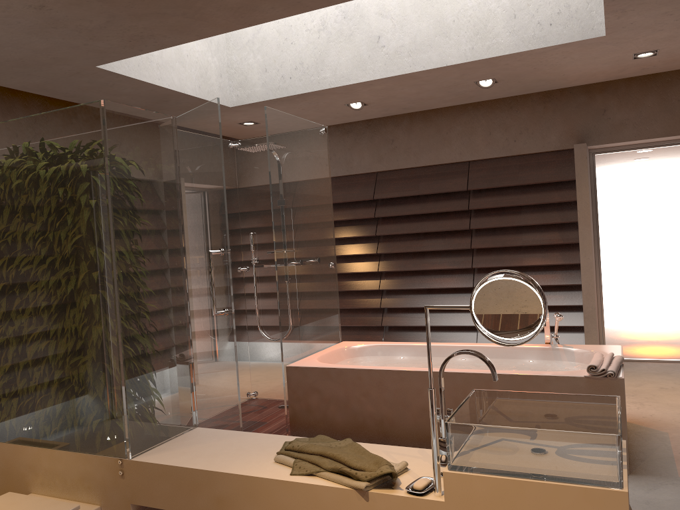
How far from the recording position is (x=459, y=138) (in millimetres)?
5787

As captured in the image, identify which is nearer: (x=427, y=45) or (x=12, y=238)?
(x=12, y=238)

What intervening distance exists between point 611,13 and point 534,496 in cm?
300

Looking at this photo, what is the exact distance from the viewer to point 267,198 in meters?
4.89

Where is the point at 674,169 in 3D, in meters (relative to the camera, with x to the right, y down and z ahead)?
(2.99, -0.76, 5.27)

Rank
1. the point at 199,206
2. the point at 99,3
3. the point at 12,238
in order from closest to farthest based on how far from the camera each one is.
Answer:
the point at 12,238, the point at 99,3, the point at 199,206

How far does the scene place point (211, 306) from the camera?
3.76m

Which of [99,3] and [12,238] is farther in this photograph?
[99,3]

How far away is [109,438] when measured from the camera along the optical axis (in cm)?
200

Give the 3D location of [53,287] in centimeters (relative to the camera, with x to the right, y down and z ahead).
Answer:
(-101, 12, 208)

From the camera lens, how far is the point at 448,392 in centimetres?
340

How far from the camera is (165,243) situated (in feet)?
7.10

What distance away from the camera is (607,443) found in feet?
4.40

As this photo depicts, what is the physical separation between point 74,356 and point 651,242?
5.04 meters

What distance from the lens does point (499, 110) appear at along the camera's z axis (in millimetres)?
5614

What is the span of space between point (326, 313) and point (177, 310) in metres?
2.32

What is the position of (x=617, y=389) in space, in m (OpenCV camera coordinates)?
(1.42, 0.69, 3.02)

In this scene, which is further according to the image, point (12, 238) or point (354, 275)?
point (354, 275)

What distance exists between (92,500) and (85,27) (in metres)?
2.35

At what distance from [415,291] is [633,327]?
2.06 metres

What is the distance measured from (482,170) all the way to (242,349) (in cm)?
284

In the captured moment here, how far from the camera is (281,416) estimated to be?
446cm

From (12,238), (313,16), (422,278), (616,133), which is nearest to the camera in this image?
(12,238)
